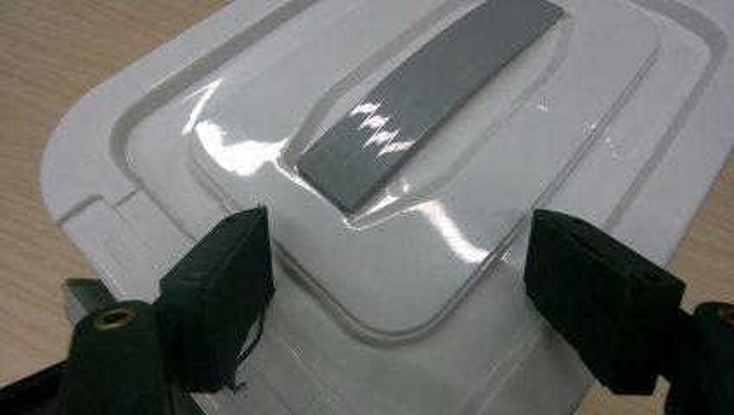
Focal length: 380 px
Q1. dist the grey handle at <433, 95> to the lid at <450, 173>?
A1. about 3.9 cm

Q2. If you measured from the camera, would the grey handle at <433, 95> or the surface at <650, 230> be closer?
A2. the surface at <650, 230>

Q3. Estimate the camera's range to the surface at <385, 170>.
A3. about 14.7 cm

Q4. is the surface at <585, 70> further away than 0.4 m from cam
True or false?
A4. false

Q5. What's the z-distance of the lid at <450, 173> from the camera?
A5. about 15.6 cm

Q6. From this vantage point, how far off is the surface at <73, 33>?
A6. about 34.1 cm

